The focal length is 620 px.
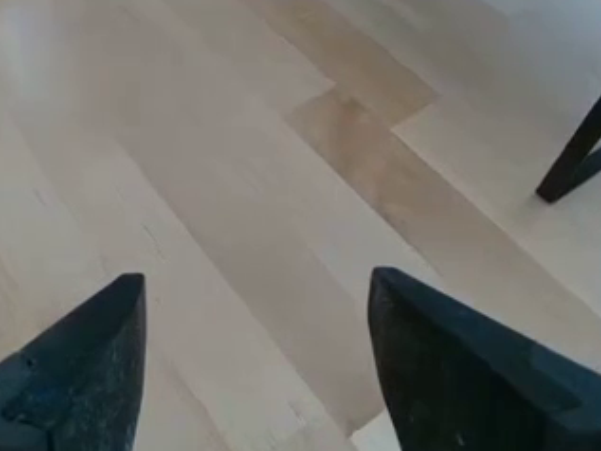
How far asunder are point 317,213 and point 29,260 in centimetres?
16.0

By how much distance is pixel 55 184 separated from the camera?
1.132ft

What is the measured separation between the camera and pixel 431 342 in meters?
0.088

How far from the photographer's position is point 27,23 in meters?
0.417

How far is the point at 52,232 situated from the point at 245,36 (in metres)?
0.194

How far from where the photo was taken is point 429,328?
88 millimetres

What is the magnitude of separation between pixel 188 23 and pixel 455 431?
39.7 centimetres

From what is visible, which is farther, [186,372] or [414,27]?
[414,27]

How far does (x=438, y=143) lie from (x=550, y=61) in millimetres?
109

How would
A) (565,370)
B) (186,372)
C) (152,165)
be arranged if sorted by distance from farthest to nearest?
(152,165), (186,372), (565,370)

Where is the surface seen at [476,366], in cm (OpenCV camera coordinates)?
(2.0, 1.7, 7.8)

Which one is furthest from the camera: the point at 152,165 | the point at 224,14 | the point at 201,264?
the point at 224,14

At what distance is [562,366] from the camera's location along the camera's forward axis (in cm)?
7.7

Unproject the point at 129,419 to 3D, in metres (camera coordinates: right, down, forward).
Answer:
(-0.025, 0.028, 0.088)

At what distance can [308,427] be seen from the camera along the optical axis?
0.938 ft

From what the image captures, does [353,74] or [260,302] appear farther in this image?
[353,74]

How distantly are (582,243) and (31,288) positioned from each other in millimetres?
292

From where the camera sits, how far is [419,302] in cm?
9.5

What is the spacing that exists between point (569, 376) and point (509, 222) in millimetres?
292

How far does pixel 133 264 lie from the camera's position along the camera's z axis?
32.1 cm

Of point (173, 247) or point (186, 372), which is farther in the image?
point (173, 247)

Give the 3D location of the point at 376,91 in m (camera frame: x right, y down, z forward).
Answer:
(0.047, -0.086, 0.403)

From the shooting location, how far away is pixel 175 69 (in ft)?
1.319
